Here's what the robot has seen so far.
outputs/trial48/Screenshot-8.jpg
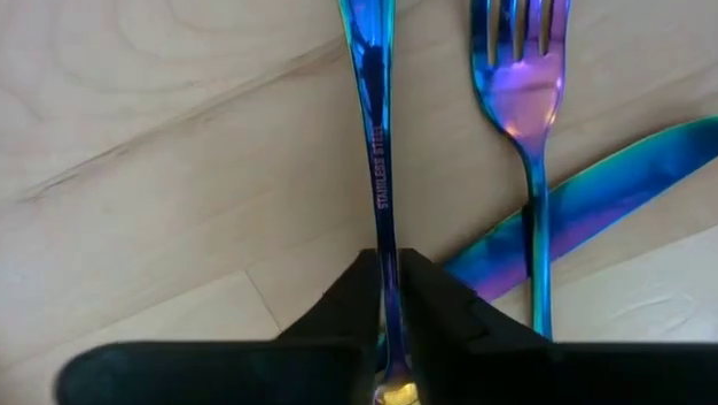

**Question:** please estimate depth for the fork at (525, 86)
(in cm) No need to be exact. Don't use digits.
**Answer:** Ten centimetres.

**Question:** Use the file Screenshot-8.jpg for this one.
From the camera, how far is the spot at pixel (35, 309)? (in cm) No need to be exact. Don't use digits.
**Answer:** Twelve centimetres.

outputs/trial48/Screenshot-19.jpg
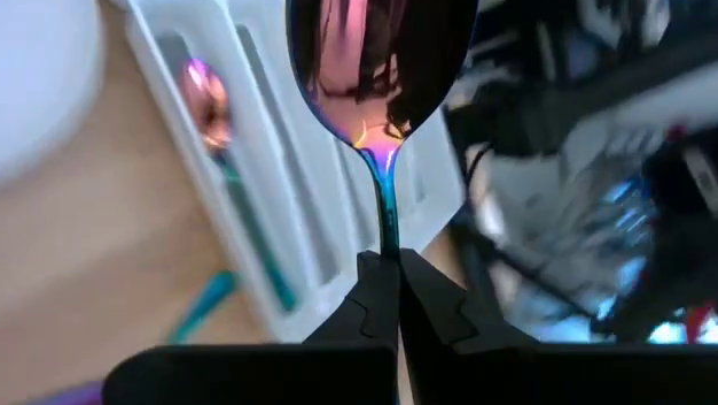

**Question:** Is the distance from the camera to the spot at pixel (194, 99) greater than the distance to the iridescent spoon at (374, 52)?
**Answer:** Yes.

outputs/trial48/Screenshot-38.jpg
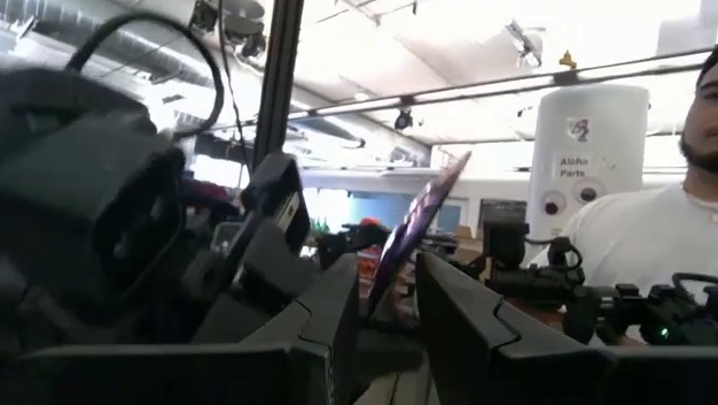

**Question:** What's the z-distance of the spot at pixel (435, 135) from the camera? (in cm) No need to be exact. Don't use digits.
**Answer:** Four hundred ninety-one centimetres.

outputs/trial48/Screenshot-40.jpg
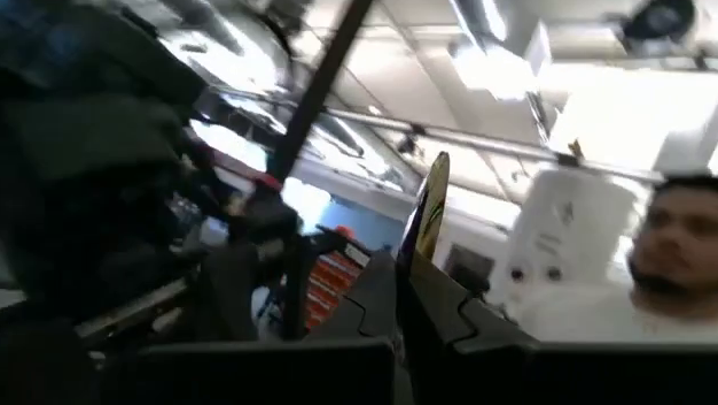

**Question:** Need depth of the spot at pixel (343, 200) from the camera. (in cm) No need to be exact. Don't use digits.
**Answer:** Five hundred seven centimetres.

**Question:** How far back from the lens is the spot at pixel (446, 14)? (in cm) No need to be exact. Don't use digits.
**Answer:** Two hundred eighty-eight centimetres.

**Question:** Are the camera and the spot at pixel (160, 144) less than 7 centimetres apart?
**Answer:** No.

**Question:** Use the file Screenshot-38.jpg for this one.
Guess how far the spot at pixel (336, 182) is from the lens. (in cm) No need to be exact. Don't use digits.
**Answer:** Five hundred nine centimetres.

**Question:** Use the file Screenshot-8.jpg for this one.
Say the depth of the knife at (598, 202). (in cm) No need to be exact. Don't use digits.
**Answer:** Eleven centimetres.

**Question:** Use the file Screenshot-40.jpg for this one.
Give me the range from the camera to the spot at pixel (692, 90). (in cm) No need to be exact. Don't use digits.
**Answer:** Two hundred thirty-two centimetres.

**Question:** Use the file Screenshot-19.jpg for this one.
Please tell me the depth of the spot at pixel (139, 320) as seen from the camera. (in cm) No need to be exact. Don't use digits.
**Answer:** Twenty-three centimetres.

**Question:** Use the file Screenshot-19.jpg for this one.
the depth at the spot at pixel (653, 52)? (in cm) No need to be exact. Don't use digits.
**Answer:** Thirty-eight centimetres.

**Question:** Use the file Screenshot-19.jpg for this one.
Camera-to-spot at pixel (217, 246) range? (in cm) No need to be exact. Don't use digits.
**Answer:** Twenty-seven centimetres.

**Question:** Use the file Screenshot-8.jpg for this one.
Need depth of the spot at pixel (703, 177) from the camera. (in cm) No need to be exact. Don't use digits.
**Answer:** Eleven centimetres.

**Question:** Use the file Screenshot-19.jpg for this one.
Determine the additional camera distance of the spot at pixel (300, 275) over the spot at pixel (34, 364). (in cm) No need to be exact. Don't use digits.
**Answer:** Thirteen centimetres.

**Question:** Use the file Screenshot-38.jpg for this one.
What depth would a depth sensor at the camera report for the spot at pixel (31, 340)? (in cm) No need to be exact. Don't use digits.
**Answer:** Thirteen centimetres.

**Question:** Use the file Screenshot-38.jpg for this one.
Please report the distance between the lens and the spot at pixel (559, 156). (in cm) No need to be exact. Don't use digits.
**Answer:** Two hundred five centimetres.

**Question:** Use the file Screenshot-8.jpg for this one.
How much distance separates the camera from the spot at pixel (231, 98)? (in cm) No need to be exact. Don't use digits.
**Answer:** Ten centimetres.

